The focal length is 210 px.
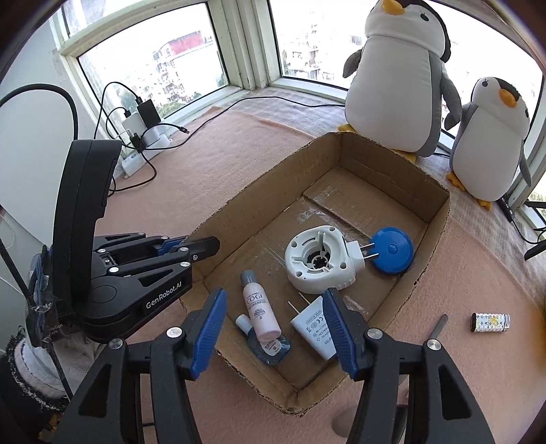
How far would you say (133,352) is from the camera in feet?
0.20

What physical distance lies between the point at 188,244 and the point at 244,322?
0.08m

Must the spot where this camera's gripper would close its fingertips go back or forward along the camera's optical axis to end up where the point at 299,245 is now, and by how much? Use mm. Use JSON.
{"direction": "forward", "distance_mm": 51}

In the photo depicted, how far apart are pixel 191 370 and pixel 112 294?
0.06 meters

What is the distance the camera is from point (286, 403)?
0.11 m

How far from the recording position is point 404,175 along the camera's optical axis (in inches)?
8.15

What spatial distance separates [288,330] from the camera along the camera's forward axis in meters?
0.18

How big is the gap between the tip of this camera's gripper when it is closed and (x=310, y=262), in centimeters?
6.1

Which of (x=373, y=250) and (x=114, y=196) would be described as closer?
(x=373, y=250)

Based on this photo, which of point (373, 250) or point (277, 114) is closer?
point (373, 250)

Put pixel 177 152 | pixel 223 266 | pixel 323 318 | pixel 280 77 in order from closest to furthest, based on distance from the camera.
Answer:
pixel 323 318, pixel 223 266, pixel 177 152, pixel 280 77

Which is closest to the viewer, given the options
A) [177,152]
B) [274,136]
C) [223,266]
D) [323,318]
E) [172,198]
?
[323,318]

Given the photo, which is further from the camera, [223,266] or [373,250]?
[223,266]

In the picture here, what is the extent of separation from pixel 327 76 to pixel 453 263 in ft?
1.62

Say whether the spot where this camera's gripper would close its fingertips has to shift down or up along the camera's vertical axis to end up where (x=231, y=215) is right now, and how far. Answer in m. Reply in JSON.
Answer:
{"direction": "up", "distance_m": 0.058}

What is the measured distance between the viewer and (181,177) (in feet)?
1.09

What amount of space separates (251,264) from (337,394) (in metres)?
0.16

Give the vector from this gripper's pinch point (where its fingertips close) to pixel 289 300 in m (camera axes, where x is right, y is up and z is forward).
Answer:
(0.014, -0.025, 0.069)

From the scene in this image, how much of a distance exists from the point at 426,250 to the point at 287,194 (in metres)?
0.16

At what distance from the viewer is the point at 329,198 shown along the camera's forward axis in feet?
0.82

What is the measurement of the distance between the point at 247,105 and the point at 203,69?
187 millimetres

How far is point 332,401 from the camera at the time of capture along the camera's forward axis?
14.4cm

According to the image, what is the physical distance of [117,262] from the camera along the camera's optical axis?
0.14 meters

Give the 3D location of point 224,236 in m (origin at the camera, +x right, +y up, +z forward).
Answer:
(-0.050, 0.001, 0.211)

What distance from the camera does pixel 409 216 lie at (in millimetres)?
224

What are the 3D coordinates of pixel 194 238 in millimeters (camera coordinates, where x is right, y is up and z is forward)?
(-73, -1, 184)

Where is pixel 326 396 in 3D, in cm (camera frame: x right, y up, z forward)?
(3.3, -9.9, 10.2)
